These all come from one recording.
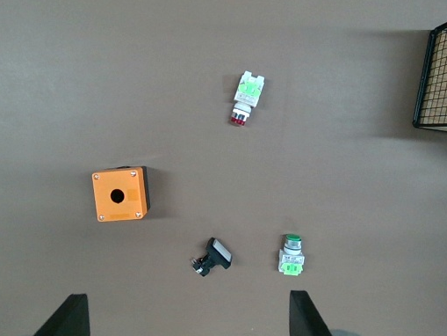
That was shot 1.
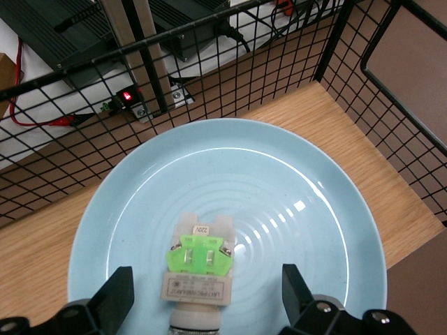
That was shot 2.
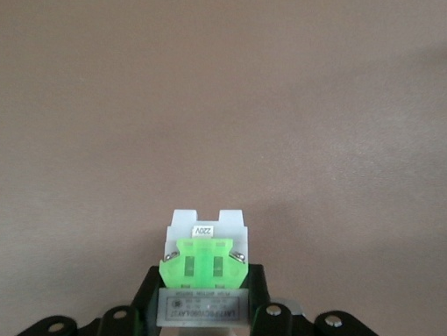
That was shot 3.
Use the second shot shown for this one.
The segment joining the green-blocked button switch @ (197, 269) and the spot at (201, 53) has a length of 16.3 inches.
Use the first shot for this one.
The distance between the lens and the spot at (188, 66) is 21.9 inches.
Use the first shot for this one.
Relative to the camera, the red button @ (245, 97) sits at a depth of 21.2 inches.
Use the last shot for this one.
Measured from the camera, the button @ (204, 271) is 5.8 inches away.
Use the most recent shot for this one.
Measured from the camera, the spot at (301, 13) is 9.0 inches away.
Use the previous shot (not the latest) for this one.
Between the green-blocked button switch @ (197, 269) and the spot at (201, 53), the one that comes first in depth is the green-blocked button switch @ (197, 269).
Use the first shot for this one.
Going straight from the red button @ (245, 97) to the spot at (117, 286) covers 15.6 inches.
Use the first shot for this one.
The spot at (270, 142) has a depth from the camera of 22.5 inches.
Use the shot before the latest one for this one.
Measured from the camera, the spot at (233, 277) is 6.7 inches away.
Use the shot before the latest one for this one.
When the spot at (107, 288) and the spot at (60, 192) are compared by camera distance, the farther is the spot at (60, 192).
